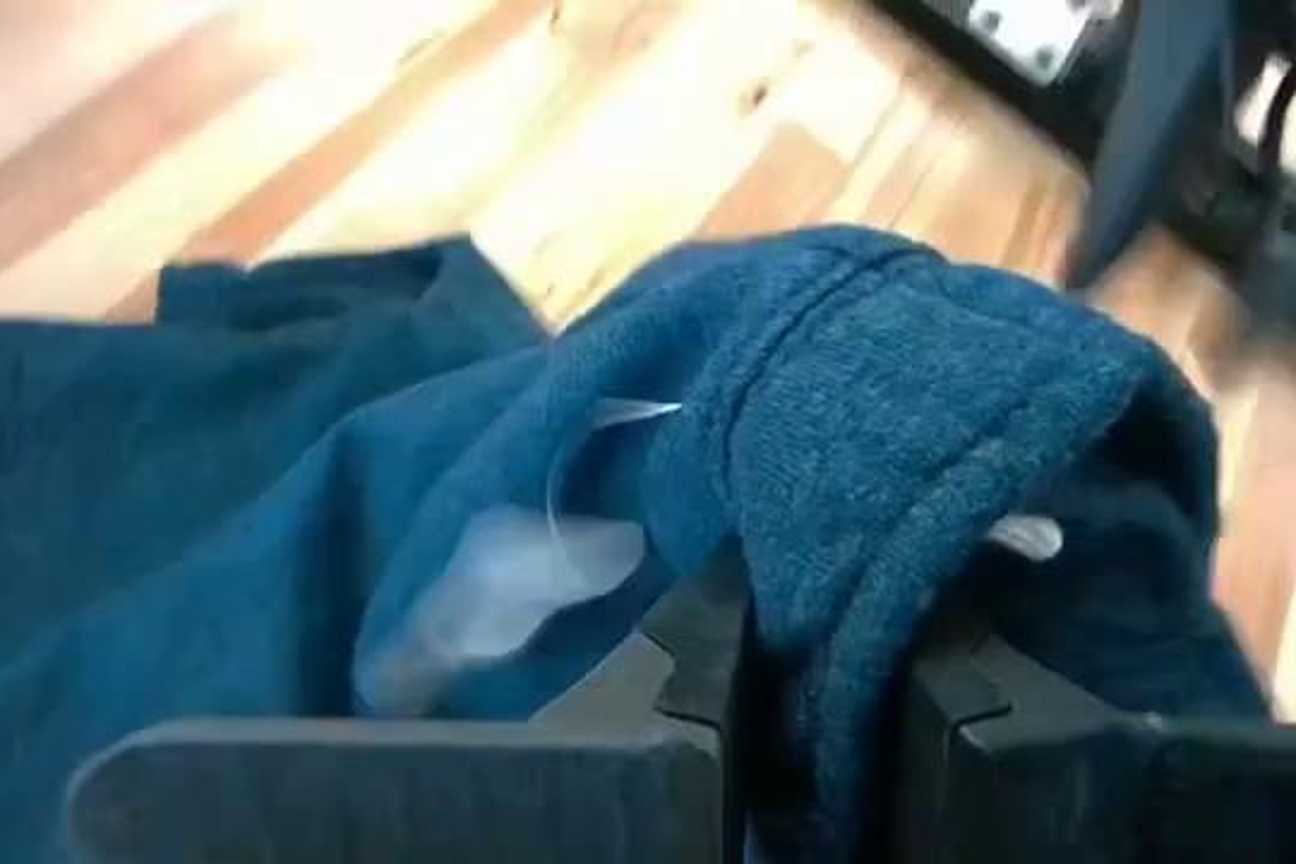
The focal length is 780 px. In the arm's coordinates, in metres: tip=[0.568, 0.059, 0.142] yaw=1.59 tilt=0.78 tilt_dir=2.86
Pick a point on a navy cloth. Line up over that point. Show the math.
Navy cloth: pixel (231, 464)
Where the gripper would land: (797, 574)
Error right in the image: about -0.118 m
Error up in the image: about 0.053 m
Image right, in the arm's axes = (cos(yaw), sin(yaw)) = (cos(1.59), sin(1.59)) = (-0.019, 1.000)
Image up, in the arm's axes = (-sin(yaw), cos(yaw)) = (-1.000, -0.019)
Move = error right * image right + error up * image up = -0.118 * (-0.019, 1.000) + 0.053 * (-1.000, -0.019) = (-0.051, -0.119) m
New position = tip + move = (0.568, 0.059) + (-0.051, -0.119) = (0.517, -0.060) m
Length of the move = sqrt((-0.051)^2 + (-0.119)^2) = 0.129 m
Lined up to begin with (within 0.02 m)? 0.129 >= 0.02, so no
